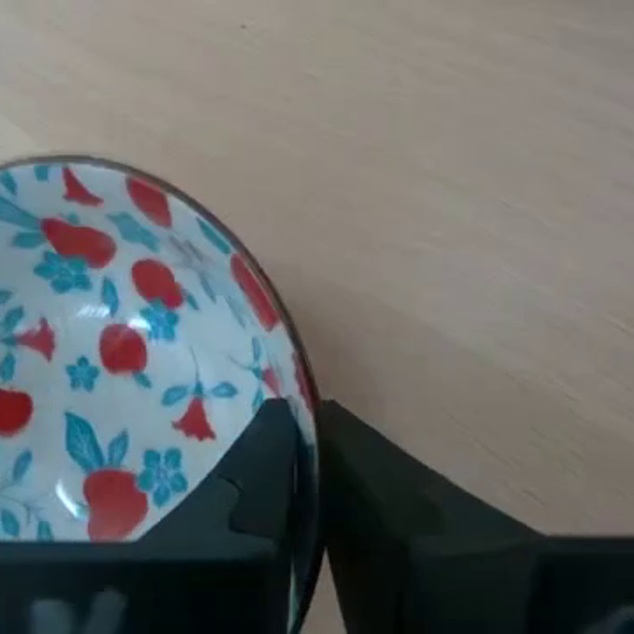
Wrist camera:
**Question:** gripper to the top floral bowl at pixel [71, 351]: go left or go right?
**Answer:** Left

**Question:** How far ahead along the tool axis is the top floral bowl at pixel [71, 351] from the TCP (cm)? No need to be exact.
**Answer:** About 3 centimeters

